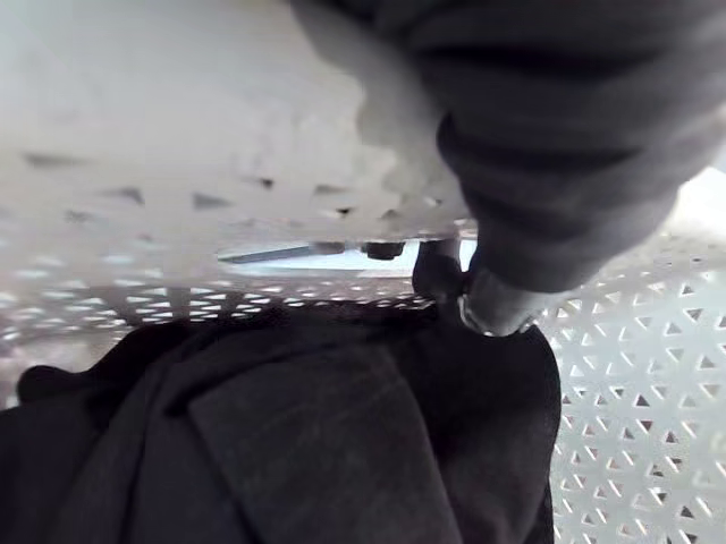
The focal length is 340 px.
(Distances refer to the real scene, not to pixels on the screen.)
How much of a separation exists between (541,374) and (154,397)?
166 mm

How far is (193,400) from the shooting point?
0.376 feet

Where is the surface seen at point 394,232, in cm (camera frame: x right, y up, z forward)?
(0.7, 1.4, 10.2)

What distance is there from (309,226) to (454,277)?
0.174 ft

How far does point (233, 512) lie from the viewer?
90 mm

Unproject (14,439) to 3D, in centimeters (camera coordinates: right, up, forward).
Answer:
(-12.3, -5.5, 11.5)

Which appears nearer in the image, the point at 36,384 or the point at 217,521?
the point at 217,521

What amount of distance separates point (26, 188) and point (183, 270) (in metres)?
0.049

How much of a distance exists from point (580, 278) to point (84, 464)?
15.4 cm

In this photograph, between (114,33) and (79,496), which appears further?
(79,496)

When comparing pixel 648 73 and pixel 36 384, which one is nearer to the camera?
pixel 648 73

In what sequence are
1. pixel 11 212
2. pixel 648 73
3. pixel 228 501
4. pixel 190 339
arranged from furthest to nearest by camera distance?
pixel 190 339 → pixel 228 501 → pixel 11 212 → pixel 648 73

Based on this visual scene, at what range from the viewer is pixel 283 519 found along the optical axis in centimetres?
9.0

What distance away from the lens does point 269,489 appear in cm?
9.4

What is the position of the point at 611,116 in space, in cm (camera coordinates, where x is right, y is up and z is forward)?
(2.9, 2.0, 4.1)

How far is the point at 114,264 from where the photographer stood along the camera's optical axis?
101 millimetres

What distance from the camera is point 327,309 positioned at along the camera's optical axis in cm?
17.8

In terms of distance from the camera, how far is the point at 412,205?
87 millimetres

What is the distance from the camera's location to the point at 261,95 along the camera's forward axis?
1.96 inches

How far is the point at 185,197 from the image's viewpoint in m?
0.072

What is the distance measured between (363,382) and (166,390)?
0.222ft

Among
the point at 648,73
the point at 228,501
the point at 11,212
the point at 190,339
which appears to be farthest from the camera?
the point at 190,339

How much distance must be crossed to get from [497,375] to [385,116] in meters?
0.142
